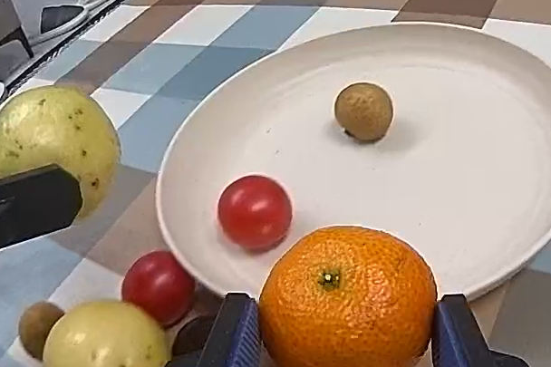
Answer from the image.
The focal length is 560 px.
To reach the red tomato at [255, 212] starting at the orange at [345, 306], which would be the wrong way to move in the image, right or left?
Right
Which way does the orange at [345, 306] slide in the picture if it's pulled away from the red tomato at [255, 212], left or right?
Right
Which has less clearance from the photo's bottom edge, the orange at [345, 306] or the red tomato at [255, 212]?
The orange
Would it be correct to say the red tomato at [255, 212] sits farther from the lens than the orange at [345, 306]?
Yes
